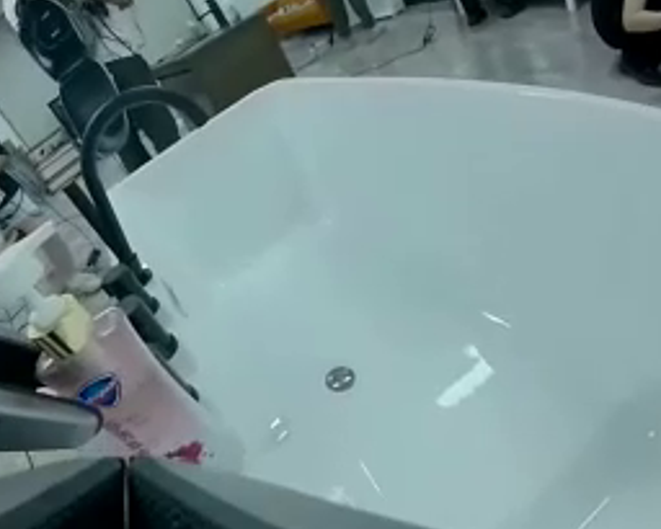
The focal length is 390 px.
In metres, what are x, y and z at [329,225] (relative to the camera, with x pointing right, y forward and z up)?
(-0.002, 1.310, 0.123)

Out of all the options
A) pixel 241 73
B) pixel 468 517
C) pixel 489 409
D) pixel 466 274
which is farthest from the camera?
pixel 241 73

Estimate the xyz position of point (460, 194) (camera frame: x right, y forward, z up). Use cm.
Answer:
(27.0, 86.2, 13.8)

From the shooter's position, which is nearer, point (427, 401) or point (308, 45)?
point (427, 401)

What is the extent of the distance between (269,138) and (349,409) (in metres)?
0.848

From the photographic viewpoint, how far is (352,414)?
2.793 feet

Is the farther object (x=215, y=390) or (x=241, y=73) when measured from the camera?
(x=241, y=73)

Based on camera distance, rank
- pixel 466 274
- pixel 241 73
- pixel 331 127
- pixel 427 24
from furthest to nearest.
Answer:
1. pixel 427 24
2. pixel 241 73
3. pixel 331 127
4. pixel 466 274

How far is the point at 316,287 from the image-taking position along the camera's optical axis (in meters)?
1.161

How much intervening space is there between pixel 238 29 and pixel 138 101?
153.7 centimetres

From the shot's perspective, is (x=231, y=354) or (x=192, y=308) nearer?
(x=231, y=354)

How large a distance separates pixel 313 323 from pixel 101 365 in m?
0.856

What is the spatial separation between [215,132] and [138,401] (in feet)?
3.514

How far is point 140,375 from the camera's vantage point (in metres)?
0.241

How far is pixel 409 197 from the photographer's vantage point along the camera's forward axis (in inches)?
38.93

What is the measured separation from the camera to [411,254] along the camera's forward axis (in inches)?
41.99

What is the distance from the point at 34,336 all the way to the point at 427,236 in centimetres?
91.4

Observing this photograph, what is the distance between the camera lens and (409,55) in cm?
278.2

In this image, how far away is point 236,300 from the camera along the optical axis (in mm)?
1216

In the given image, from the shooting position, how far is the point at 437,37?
2.880 metres

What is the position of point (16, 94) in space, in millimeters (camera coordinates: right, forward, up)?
(-3286, 3190, 2055)

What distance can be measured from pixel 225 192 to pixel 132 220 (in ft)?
1.027

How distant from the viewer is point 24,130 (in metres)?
3.332
